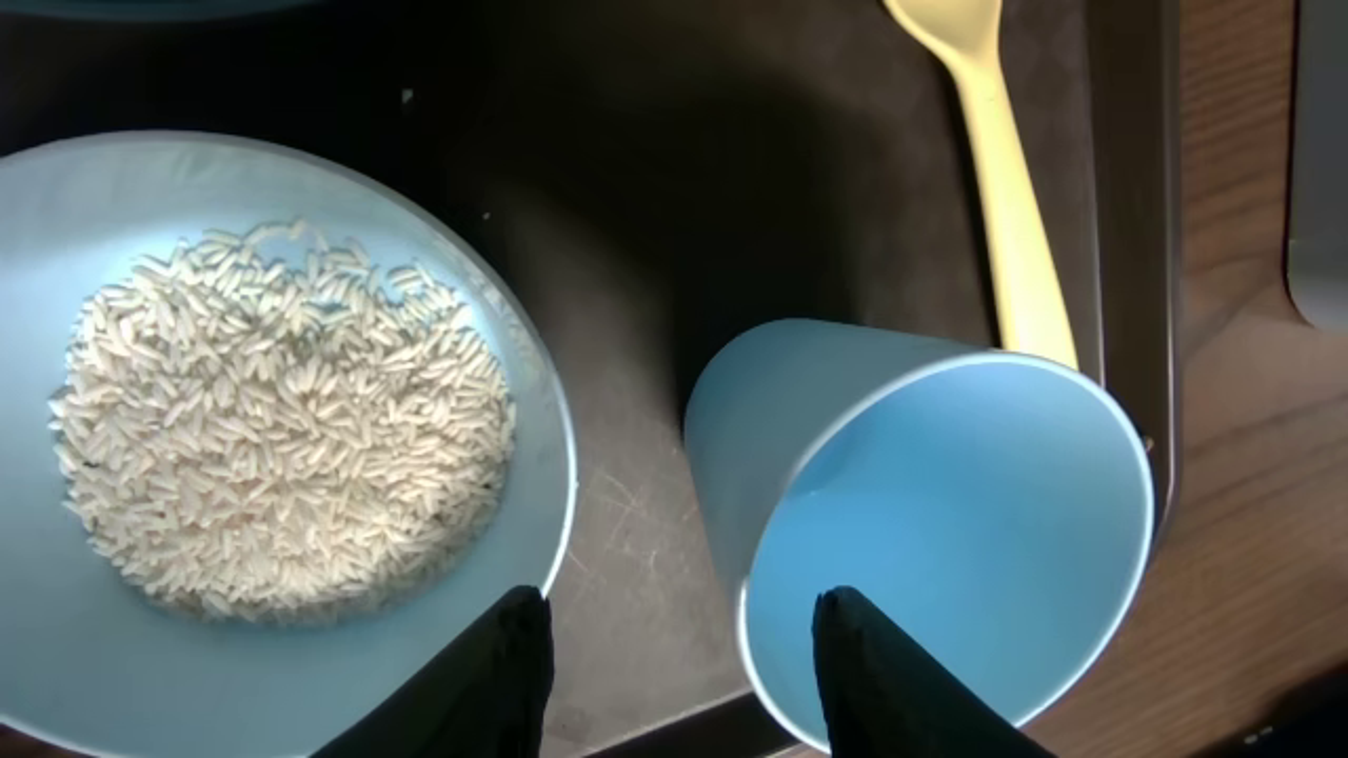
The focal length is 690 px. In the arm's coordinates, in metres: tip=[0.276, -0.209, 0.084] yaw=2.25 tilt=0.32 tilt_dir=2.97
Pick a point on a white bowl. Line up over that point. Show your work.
White bowl: at (542, 495)
Where the gripper would land: (592, 424)
Offset right in the picture ~ -0.015 m
Offset up in the picture ~ -0.004 m
Picture right, in the arm's axes = (cos(yaw), sin(yaw)) = (cos(2.25), sin(2.25)) = (-0.628, 0.778)
Picture up, in the arm's axes = (-sin(yaw), cos(yaw)) = (-0.778, -0.628)
Move = offset right * picture right + offset up * picture up = -0.015 * (-0.628, 0.778) + (-0.004) * (-0.778, -0.628) = (0.013, -0.009) m
New position = tip + move = (0.276, -0.209) + (0.013, -0.009) = (0.289, -0.218) m
Length of the move = sqrt(0.013**2 + (-0.009)**2) = 0.016 m
Lined up before the move (within 0.02 m)? 0.016 < 0.02, so yes
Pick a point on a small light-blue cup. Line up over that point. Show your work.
Small light-blue cup: at (948, 529)
Where the gripper would land: (592, 424)
Offset right in the picture ~ 0.077 m
Offset up in the picture ~ -0.016 m
Picture right, in the arm's axes = (cos(yaw), sin(yaw)) = (cos(2.25), sin(2.25)) = (-0.628, 0.778)
Picture up, in the arm's axes = (-sin(yaw), cos(yaw)) = (-0.778, -0.628)
Move = offset right * picture right + offset up * picture up = 0.077 * (-0.628, 0.778) + (-0.016) * (-0.778, -0.628) = (-0.036, 0.070) m
New position = tip + move = (0.276, -0.209) + (-0.036, 0.070) = (0.240, -0.139) m
Length of the move = sqrt((-0.036)**2 + 0.070**2) = 0.079 m
Lined up before the move (within 0.02 m)? 0.079 >= 0.02, so no
